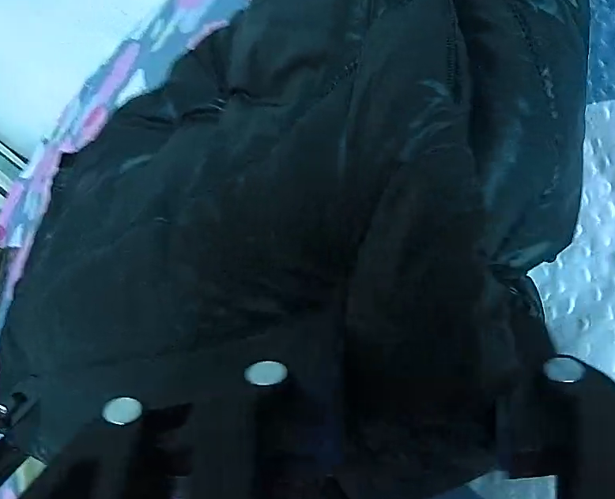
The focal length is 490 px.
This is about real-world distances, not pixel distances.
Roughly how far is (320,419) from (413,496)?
0.175 ft

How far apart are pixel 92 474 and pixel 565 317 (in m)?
0.117

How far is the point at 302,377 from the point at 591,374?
0.051 meters

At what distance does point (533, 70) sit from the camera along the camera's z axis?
109 mm

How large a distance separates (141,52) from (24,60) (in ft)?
1.524

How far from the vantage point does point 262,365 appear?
0.286ft

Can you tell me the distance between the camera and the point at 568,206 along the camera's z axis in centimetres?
11.4

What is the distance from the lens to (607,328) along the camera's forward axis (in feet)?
0.353

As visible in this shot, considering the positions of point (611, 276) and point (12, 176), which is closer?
point (611, 276)

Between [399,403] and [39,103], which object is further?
[39,103]

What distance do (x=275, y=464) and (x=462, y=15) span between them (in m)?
0.116

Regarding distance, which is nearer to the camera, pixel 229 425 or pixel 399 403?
pixel 229 425

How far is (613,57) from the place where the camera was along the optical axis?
0.420 feet

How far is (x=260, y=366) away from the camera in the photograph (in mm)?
87

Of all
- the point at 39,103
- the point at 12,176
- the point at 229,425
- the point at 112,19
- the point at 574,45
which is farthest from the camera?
the point at 12,176

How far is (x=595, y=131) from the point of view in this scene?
0.126 metres

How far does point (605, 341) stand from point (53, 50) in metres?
1.022

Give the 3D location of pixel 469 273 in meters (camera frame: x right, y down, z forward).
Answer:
(0.030, 0.005, 0.089)

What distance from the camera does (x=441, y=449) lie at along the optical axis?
0.328ft

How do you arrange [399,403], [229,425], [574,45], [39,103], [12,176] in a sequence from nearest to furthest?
[229,425], [399,403], [574,45], [39,103], [12,176]

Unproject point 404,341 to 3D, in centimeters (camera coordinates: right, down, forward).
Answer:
(1.9, 1.9, 9.5)

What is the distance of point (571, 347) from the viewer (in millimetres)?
114

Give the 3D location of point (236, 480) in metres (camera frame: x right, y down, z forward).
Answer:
(-0.011, 0.032, 0.062)
